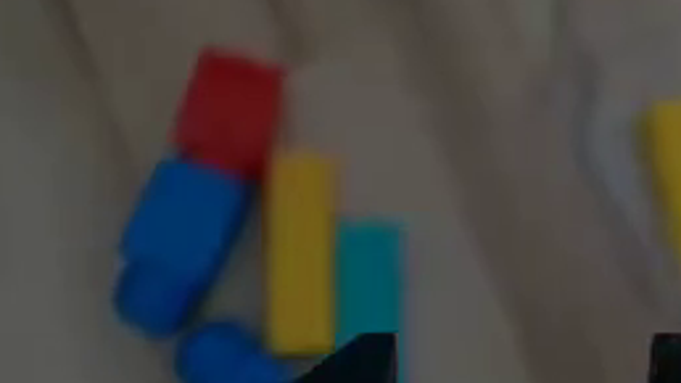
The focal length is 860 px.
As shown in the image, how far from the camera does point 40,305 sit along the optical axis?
33.1 cm

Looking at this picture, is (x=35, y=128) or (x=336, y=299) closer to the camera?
(x=336, y=299)

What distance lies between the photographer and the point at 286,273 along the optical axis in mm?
319

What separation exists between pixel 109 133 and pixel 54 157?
2.2cm

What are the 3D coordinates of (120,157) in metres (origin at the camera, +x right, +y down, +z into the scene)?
(-0.083, -0.013, 0.344)

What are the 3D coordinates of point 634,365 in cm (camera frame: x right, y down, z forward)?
(11.8, 7.0, 32.9)

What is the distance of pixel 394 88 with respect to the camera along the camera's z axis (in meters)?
0.35

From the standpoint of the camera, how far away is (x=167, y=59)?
35.4 centimetres

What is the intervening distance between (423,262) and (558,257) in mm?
55

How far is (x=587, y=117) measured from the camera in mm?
353

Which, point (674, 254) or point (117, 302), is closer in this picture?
point (117, 302)

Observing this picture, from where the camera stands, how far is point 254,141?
31.6cm

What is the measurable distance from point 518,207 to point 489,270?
0.095 feet

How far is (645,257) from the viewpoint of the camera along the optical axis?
339mm

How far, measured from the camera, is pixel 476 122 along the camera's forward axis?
1.153 ft

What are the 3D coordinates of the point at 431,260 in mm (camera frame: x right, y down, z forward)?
(37, 27, 338)

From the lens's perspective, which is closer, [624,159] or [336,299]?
[336,299]

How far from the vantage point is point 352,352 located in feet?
0.32

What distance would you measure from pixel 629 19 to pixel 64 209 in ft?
0.80

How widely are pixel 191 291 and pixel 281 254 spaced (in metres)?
0.04

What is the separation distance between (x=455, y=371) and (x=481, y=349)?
1.3 centimetres
